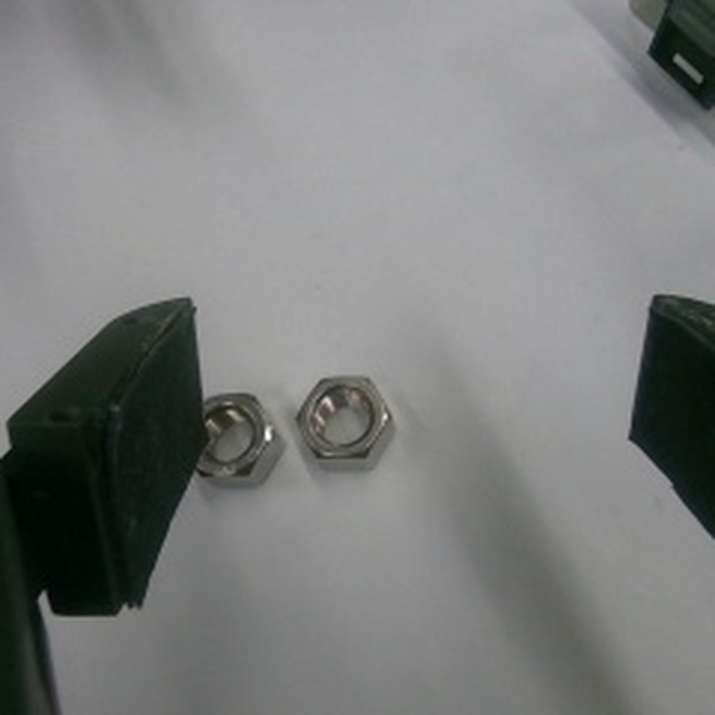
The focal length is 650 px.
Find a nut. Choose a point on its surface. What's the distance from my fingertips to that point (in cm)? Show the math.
Where the fingertips would meet: at (425, 394), depth ≈ 11.2 cm
Nut: at (341, 394), depth ≈ 16.0 cm
Forward = object depth − fingertip depth = 16.0 − 11.2 = 4.8 cm
Right of the fingertips ≈ -1.7 cm
Down from the fingertips ≈ 0.3 cm
Distance = √(forward² + right² + down²) = √(4.8² + (-1.7)² + 0.3²) = 5.1 cm
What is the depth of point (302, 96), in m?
0.214
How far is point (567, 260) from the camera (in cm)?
17.7
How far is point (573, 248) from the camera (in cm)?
17.9
